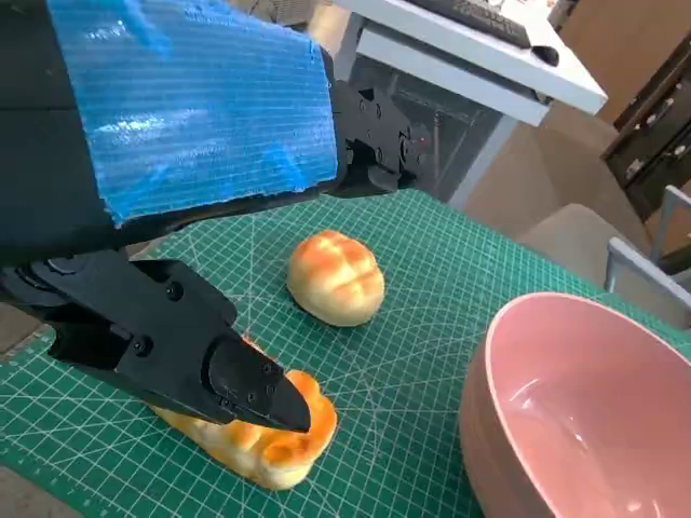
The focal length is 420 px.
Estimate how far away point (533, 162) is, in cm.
271.7
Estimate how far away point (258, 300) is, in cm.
32.0
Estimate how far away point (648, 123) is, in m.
2.828
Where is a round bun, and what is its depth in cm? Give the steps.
Position in the image: (337, 277)
Edges: (293, 250), (380, 307)
Span in the image = √((380 - 293)² + (307 - 250)²) = 104 px
True span ≈ 7.9 cm
Depth = focal length × true span / span in the image = 420 × 7.9 / 104 = 31.9 cm
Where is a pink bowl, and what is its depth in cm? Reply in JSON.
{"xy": [588, 416], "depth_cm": 32.4}
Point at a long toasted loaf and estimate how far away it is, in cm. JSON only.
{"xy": [254, 442], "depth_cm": 21.4}
